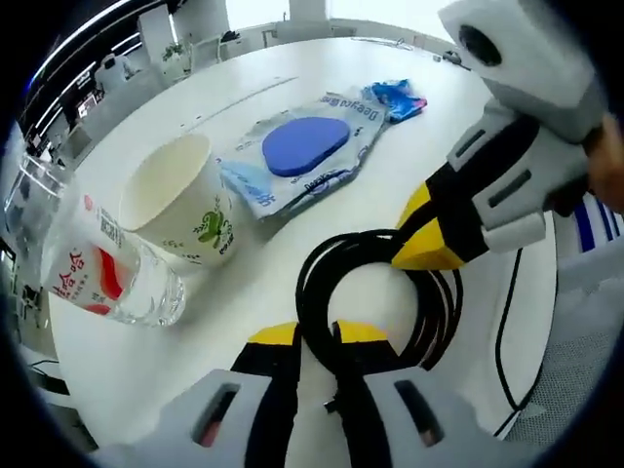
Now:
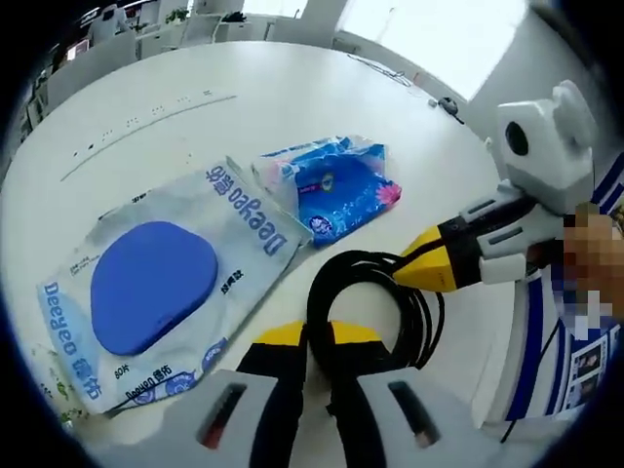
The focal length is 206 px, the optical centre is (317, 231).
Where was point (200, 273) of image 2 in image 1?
[340, 129]
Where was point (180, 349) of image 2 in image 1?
[339, 159]
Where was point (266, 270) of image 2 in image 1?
[373, 126]
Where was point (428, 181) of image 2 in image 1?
[445, 102]
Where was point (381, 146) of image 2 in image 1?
[405, 81]
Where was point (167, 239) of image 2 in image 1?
[313, 122]
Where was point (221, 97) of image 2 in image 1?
[289, 79]
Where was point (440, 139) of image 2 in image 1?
[448, 81]
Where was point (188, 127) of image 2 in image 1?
[282, 93]
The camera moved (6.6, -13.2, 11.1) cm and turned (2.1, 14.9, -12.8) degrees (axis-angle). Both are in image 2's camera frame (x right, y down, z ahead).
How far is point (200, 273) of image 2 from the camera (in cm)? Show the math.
In image 1: (340, 129)
Lens distortion: too large to triangulate
Depth ≈ 10.9 cm
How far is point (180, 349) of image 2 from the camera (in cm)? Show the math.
In image 1: (339, 159)
Lens distortion: too large to triangulate
Depth ≈ 8.5 cm
